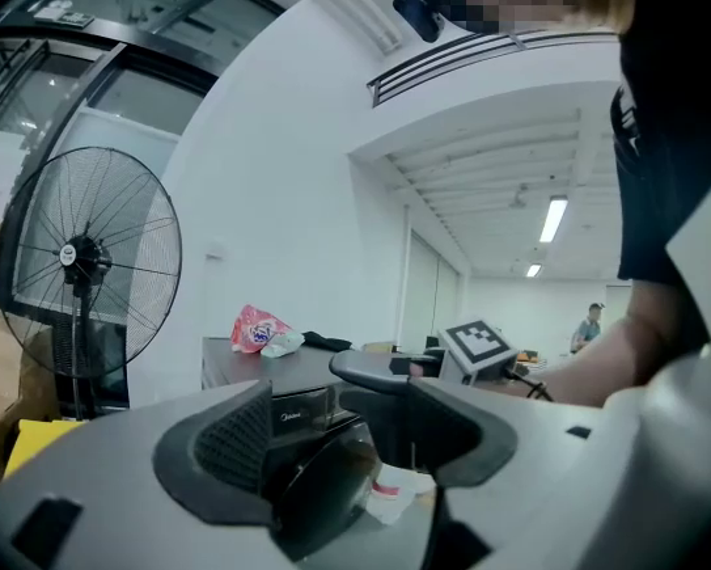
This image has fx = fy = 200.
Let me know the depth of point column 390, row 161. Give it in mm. Somewhere near 2089 mm.
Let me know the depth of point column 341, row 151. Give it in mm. Somewhere near 1602 mm.
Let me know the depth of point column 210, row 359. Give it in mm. Somewhere near 490 mm.
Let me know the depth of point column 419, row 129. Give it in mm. Somewhere near 1275 mm.
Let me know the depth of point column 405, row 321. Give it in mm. Somewhere near 2826 mm.
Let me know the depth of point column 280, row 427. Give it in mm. Somewhere near 349 mm.
